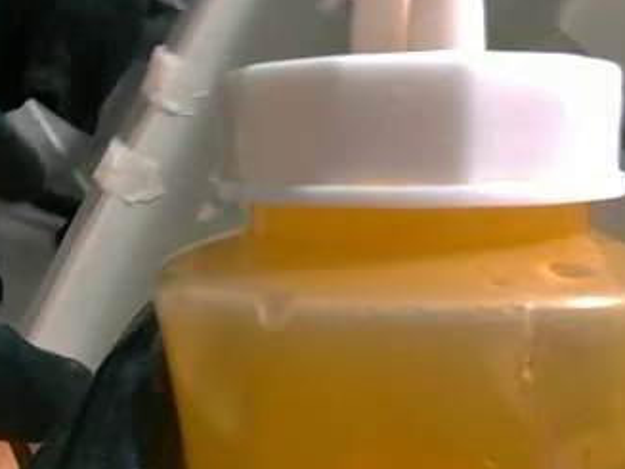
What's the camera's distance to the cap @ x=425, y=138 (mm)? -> 59 mm
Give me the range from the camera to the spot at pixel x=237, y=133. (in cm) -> 6.6 cm
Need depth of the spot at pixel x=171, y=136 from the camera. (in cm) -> 60.4 cm
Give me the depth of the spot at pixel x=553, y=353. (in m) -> 0.054 m
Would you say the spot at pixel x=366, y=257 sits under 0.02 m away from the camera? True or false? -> false
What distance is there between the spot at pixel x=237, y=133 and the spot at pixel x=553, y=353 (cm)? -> 3.1 cm
